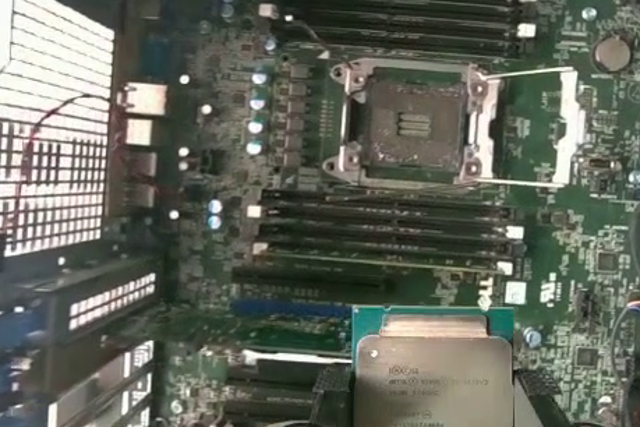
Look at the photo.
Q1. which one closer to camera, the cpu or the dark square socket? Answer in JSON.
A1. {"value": "cpu"}

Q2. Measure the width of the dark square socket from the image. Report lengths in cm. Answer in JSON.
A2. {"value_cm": 5.7}

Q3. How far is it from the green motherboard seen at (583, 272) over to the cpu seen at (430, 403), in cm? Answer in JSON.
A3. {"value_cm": 21.1}

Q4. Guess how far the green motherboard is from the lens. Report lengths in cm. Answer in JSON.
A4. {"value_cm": 33.2}

